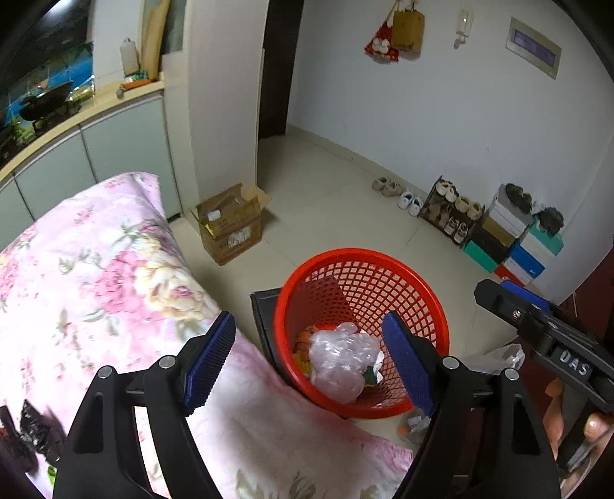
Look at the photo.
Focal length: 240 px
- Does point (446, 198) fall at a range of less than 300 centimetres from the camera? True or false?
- True.
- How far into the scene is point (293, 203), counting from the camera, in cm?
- Approximately 143.3 centimetres.
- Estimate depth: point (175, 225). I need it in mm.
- Approximately 1178 millimetres.
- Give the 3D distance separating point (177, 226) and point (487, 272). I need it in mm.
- Approximately 2000 millimetres.
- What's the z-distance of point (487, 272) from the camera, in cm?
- Approximately 129.5 centimetres.
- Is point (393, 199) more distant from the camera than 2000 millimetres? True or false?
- False.
